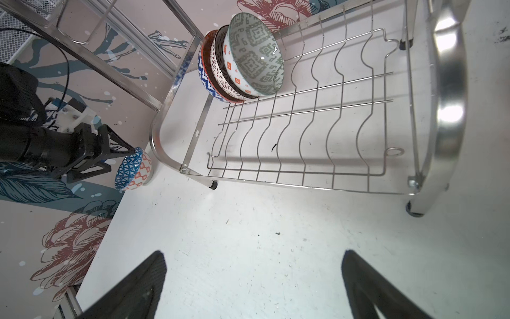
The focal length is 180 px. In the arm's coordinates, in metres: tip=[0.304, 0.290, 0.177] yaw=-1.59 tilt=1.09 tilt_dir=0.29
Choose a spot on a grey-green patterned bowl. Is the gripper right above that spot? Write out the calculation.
Grey-green patterned bowl: at (255, 55)
Spot straight below the gripper: (322, 265)
Error right in the image ≈ -0.037 m
Error up in the image ≈ 0.312 m
Image right, in the arm's axes = (cos(yaw), sin(yaw)) = (cos(-1.59), sin(-1.59)) = (-0.019, -1.000)
Image up, in the arm's axes = (-sin(yaw), cos(yaw)) = (1.000, -0.019)
Move = error right · image right + error up · image up = -0.037 · (-0.019, -1.000) + 0.312 · (1.000, -0.019) = (0.313, 0.031) m
Target = tip + move = (0.304, 0.290) + (0.313, 0.031) = (0.617, 0.321) m
Distance to move = √(0.313² + 0.031²) = 0.315 m
Lined up (within 0.02 m)? 0.315 ≥ 0.02, so no
